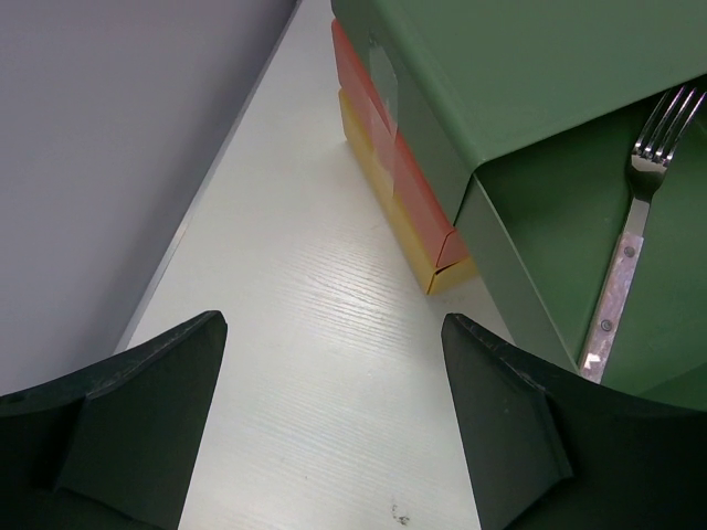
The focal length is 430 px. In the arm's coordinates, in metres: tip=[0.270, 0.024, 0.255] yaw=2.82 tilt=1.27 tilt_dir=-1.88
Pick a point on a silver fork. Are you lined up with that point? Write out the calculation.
Silver fork: at (664, 129)
Going straight down, the gripper lands at: (354, 399)
Error right in the image: about 0.197 m
Error up in the image: about 0.140 m
Image right, in the arm's axes = (cos(yaw), sin(yaw)) = (cos(2.82), sin(2.82)) = (-0.949, 0.316)
Image up, in the arm's axes = (-sin(yaw), cos(yaw)) = (-0.316, -0.949)
Move = error right * image right + error up * image up = 0.197 * (-0.949, 0.316) + 0.140 * (-0.316, -0.949) = (-0.231, -0.071) m
Goal = tip + move = (0.270, 0.024) + (-0.231, -0.071) = (0.039, -0.047) m
Distance to move = sqrt((-0.231)^2 + (-0.071)^2) = 0.242 m
Lined up (within 0.02 m)? 0.242 >= 0.02, so no
